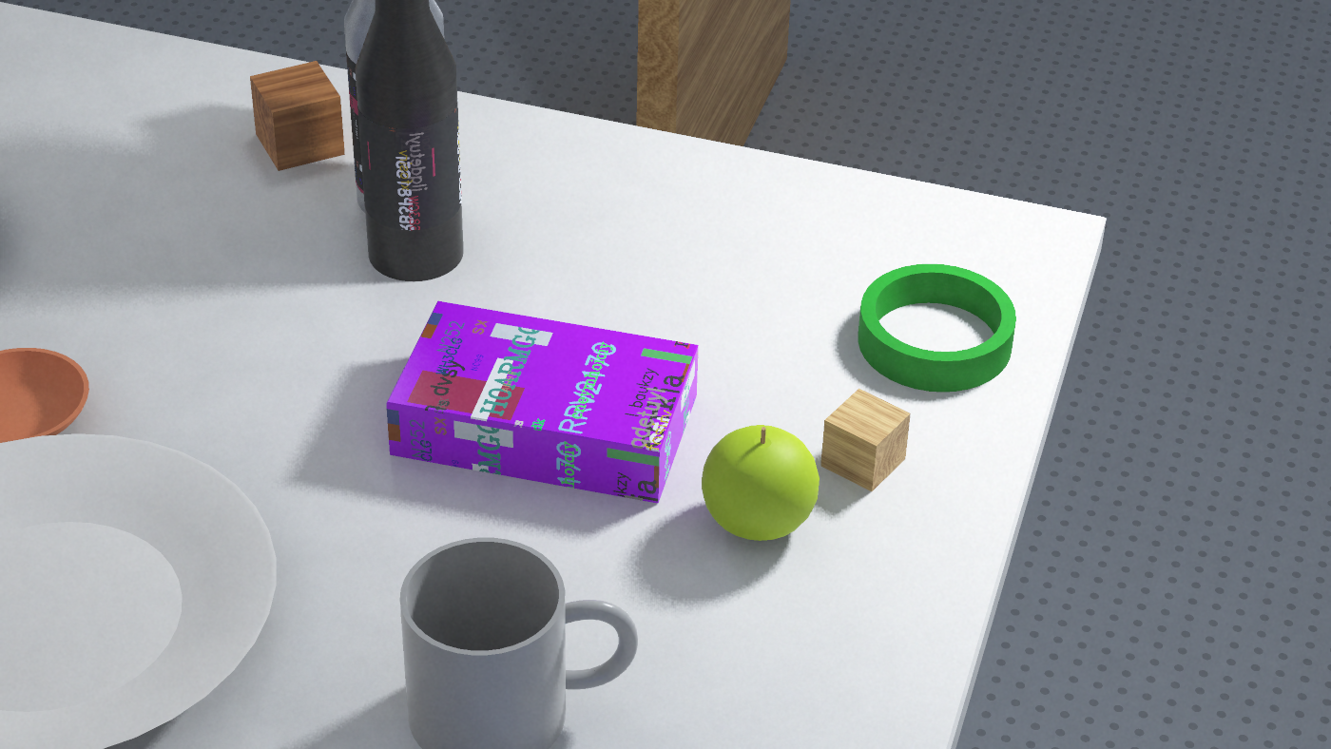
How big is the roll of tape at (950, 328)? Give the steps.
Physical span ≈ 9.1 cm
Edges: (860, 320), (1013, 335)
Apparent span = √((1013 - 860)² + (335 - 320)²) = 154 px
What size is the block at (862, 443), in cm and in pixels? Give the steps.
Physical span ≈ 4.9 cm
Edges: (845, 478), (884, 401)
Apparent span = √((884 - 845)² + (478 - 401)²) = 86 px
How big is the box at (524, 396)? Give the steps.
Physical span ≈ 16.4 cm
Edges: (401, 374), (685, 425)
Apparent span = √((685 - 401)² + (425 - 374)²) = 289 px
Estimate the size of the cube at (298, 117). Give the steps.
Physical span ≈ 6.5 cm
Edges: (286, 67), (309, 162)
Apparent span = √((309 - 286)² + (162 - 67)²) = 98 px
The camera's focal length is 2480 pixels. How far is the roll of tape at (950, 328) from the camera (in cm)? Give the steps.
Depth = focal length · physical span / apparent span = 2480 · 9.1 / 154 = 146.5 cm
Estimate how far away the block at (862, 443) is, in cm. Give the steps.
Depth = focal length · physical span / apparent span = 2480 · 4.9 / 86 = 141.3 cm
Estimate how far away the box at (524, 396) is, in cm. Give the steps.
Depth = focal length · physical span / apparent span = 2480 · 16.4 / 289 = 140.7 cm
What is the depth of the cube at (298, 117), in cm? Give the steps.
Depth = focal length · physical span / apparent span = 2480 · 6.5 / 98 = 164.5 cm
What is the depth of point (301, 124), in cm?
161.4
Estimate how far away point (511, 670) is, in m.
1.197
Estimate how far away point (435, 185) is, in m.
1.501
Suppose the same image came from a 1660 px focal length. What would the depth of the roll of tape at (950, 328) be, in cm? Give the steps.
Depth = focal length · physical span / apparent span = 1660 · 9.1 / 154 = 98.1 cm
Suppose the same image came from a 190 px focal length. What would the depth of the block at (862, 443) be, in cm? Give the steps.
Depth = focal length · physical span / apparent span = 190 · 4.9 / 86 = 10.8 cm
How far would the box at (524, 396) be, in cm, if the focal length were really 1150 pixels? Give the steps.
Depth = focal length · physical span / apparent span = 1150 · 16.4 / 289 = 65.3 cm
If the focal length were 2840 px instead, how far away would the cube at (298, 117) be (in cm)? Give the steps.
Depth = focal length · physical span / apparent span = 2840 · 6.5 / 98 = 188.4 cm
